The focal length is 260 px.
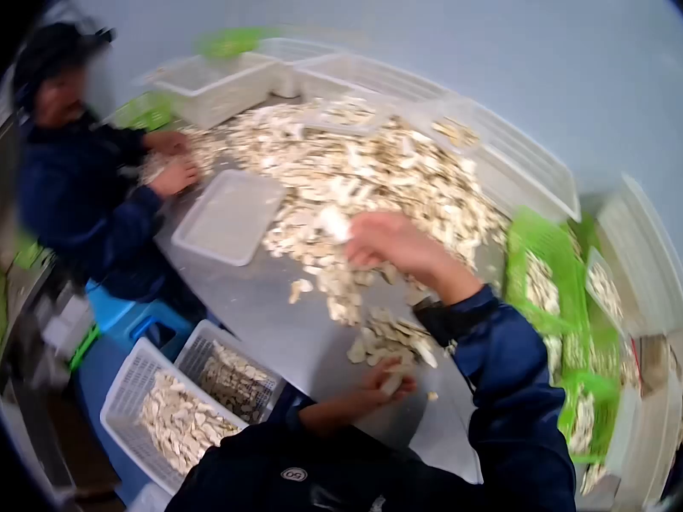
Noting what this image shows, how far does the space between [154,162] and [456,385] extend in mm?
1017

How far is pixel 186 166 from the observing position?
61.8 cm

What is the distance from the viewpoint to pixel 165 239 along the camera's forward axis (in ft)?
1.711

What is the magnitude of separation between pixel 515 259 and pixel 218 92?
1.168 metres

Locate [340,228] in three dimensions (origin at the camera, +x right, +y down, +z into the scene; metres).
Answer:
(-0.001, -0.032, 0.301)

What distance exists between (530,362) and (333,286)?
387 mm

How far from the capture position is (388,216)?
0.298m

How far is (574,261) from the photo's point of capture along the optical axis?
0.519 meters

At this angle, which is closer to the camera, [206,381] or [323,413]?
[323,413]

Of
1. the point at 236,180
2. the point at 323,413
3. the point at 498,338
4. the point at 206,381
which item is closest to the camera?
the point at 498,338

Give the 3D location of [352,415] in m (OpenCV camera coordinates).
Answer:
(0.012, 0.236, 0.335)

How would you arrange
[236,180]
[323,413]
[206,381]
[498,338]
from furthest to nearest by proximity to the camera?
[206,381] > [236,180] > [323,413] > [498,338]

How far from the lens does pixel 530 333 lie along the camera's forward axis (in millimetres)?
238

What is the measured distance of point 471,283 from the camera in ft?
0.865

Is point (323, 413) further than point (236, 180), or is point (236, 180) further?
point (236, 180)

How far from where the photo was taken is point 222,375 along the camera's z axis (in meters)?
0.929

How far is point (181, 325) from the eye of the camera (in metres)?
1.007

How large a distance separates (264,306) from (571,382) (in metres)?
0.717

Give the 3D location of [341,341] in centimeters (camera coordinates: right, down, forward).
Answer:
(-0.2, 16.0, 47.3)

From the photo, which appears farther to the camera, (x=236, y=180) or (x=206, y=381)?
(x=206, y=381)

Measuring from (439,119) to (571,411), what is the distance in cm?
80.5

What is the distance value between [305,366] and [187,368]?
751mm

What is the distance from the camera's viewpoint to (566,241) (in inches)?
22.15
